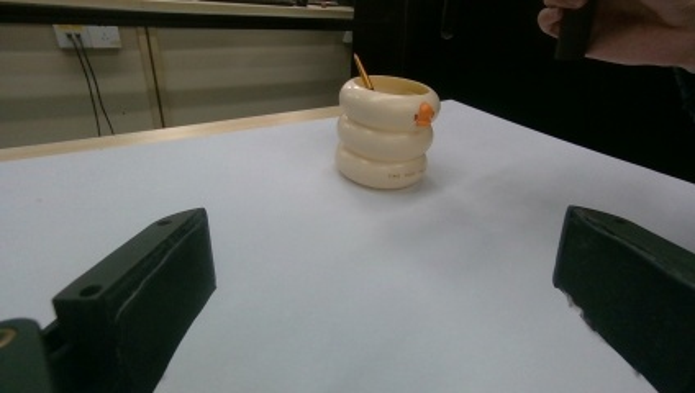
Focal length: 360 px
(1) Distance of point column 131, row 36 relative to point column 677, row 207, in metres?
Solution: Best guess: 1.544 m.
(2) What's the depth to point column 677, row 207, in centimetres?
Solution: Depth: 40.0 cm.
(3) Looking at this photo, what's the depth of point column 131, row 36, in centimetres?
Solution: 125.9 cm from the camera.
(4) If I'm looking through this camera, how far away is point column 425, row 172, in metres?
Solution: Roughly 0.415 m.
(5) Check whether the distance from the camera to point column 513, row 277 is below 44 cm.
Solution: Yes.
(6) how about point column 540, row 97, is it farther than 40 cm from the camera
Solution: Yes.
